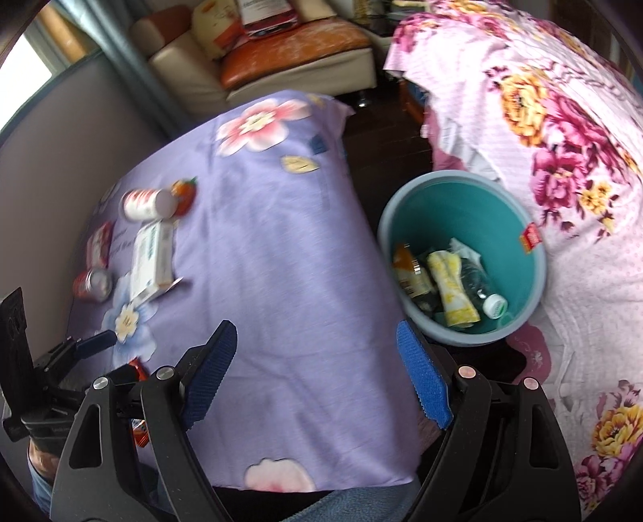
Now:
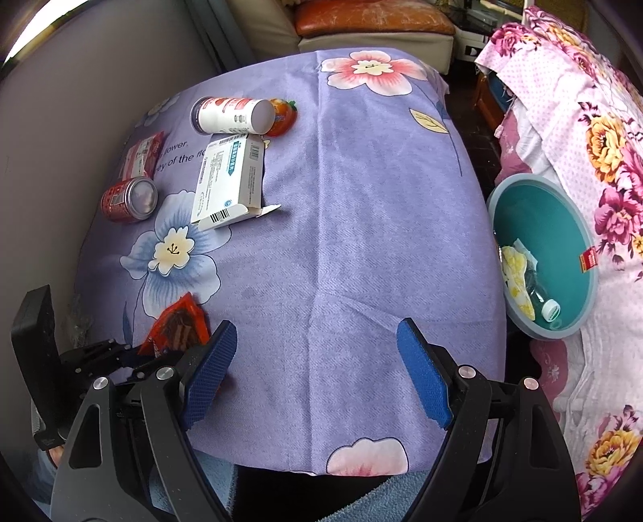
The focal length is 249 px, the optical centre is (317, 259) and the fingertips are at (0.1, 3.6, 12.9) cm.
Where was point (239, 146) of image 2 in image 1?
[155, 231]
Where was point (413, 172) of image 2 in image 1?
[280, 221]
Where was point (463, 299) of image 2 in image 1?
[330, 333]
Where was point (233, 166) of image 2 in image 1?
[151, 250]
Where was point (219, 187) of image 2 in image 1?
[144, 269]
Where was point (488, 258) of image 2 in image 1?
[360, 287]
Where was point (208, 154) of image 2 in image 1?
[138, 241]
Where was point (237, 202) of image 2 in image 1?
[153, 281]
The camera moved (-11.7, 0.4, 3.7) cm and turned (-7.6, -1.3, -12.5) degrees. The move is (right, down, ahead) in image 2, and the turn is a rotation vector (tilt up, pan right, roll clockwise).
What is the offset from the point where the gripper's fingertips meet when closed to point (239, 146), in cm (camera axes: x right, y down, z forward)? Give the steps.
Match in image 1: (155, 231)
Lens distortion: too large to triangulate
Depth by eye ≈ 25.6 cm
Right of the camera ≈ -9.0 cm
Down from the camera ≈ -13.0 cm
Offset = (right, down, depth) − fingertips = (-9.0, -13.0, 25.6) − (0.1, 3.6, 12.9) = (-9.1, -16.6, 12.7) cm
Would closing now pinch that exact spot? no
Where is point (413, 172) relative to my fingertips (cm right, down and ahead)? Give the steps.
Match in image 1: (280, 221)
Lens distortion: too large to triangulate
Depth by eye ≈ 22.3 cm
Right of the camera ≈ 9.5 cm
Down from the camera ≈ -8.7 cm
Offset = (right, down, depth) − fingertips = (9.5, -8.7, 22.3) − (0.1, 3.6, 12.9) = (9.4, -12.3, 9.4) cm
Would closing now pinch that exact spot? no
